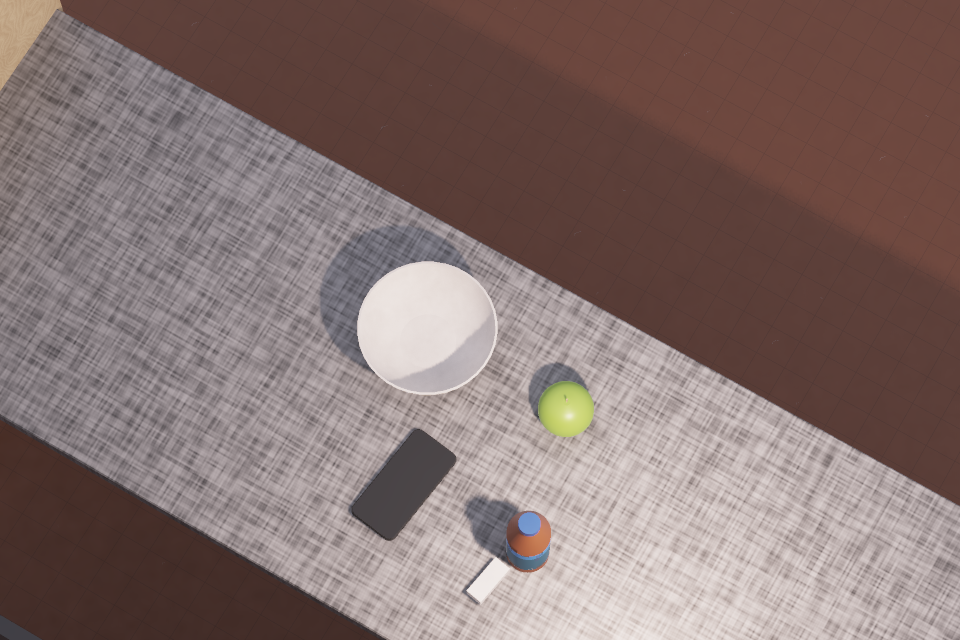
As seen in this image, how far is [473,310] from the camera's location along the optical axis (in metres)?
4.305

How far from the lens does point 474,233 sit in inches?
201.49

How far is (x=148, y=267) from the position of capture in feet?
14.273

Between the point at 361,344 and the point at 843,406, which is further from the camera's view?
the point at 843,406

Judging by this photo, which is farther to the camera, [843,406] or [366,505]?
[843,406]

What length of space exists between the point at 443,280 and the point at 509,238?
817mm

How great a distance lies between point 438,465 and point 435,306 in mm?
235

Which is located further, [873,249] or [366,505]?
[873,249]

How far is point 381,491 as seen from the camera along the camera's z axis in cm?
423.7

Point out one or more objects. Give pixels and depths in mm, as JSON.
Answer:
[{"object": "block", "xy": [488, 580], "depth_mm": 4189}, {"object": "bowl", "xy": [427, 328], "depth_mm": 4317}]

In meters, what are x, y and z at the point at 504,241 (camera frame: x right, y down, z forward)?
(0.041, -0.132, 5.113)

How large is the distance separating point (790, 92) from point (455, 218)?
0.616m

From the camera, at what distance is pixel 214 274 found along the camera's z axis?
434.7 cm

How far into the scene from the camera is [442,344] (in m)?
4.310

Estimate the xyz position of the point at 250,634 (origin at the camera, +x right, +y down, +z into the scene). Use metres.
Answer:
(-0.369, 0.506, 4.900)

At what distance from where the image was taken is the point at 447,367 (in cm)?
429.7

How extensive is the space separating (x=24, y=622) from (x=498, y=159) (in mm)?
1107

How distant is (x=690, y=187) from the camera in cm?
514.4
